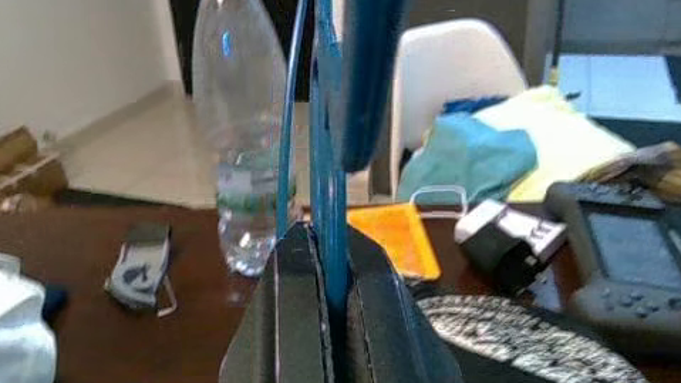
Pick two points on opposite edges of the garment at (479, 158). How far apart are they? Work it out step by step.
Real span ≈ 19.4 cm
Edge pixels: (414, 156), (535, 161)
Span in the image = √((535 - 414)² + (161 - 156)²) = 121 px
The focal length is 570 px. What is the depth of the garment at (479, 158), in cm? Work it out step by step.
Depth = focal length × real span / span in the image = 570 × 19.4 / 121 = 91.4 cm
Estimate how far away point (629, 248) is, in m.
0.42
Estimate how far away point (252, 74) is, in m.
0.44
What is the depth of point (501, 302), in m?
0.26
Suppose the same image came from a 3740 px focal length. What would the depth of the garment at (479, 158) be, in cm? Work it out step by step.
Depth = focal length × real span / span in the image = 3740 × 19.4 / 121 = 599.6 cm
